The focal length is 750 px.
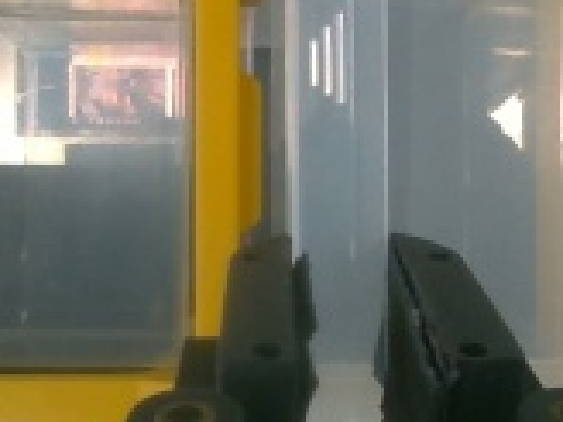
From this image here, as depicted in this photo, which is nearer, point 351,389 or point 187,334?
point 351,389

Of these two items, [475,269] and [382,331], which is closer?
[382,331]

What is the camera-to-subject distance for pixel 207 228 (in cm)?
19.4

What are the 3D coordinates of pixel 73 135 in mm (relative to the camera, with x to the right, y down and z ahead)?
(-57, -21, 206)

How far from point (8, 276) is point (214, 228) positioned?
59 millimetres

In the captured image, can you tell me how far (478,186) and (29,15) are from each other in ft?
0.429

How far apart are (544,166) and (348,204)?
0.401 feet

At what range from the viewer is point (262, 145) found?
204 mm

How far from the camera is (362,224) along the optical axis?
92 mm

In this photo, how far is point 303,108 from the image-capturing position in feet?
0.295

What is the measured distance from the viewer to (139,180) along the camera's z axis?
205mm

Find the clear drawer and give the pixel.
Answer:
(520, 101)

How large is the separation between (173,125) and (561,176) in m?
0.104

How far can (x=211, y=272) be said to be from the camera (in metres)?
0.194

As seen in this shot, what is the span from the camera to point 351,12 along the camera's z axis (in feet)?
0.298

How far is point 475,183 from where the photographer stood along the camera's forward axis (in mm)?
196

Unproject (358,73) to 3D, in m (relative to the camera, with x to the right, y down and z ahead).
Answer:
(0.009, -0.016, 0.091)
